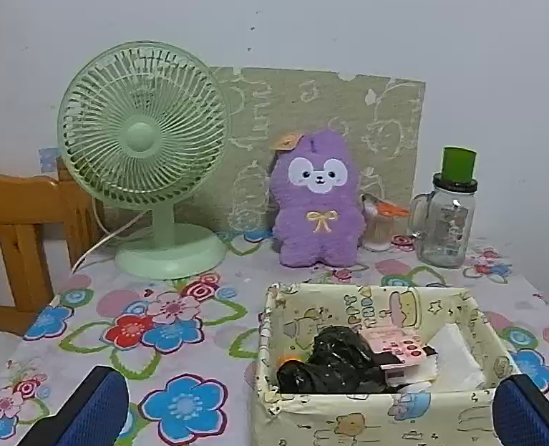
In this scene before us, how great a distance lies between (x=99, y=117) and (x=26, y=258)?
43.5 centimetres

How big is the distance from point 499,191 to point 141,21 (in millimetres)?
729

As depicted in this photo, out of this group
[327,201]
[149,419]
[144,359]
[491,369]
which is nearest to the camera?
[491,369]

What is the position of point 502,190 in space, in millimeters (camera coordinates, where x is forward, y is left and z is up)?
(782, -446, 69)

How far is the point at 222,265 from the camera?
0.66m

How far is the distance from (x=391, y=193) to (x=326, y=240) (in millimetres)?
205

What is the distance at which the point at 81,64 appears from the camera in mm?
681

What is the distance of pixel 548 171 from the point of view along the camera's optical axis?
2.519 ft

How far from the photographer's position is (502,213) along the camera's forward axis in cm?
79.9

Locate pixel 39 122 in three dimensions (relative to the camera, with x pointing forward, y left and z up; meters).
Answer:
(0.710, 0.430, 0.185)

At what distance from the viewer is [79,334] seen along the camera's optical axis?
1.577 feet

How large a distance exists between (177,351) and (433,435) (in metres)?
0.29

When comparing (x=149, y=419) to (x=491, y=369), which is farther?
(x=149, y=419)

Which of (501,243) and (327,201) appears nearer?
(327,201)

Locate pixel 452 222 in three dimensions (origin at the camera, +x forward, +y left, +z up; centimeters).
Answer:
(64.8, -27.6, 0.3)

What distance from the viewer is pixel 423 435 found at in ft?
0.91

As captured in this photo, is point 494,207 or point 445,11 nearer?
point 445,11

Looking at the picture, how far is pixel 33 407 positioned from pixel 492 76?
2.789 feet

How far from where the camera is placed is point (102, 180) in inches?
20.67

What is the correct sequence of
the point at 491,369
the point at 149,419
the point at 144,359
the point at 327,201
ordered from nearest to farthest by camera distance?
the point at 491,369 < the point at 149,419 < the point at 144,359 < the point at 327,201

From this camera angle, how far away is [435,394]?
0.27 meters

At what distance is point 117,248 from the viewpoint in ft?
2.21

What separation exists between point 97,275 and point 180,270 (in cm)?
12.7
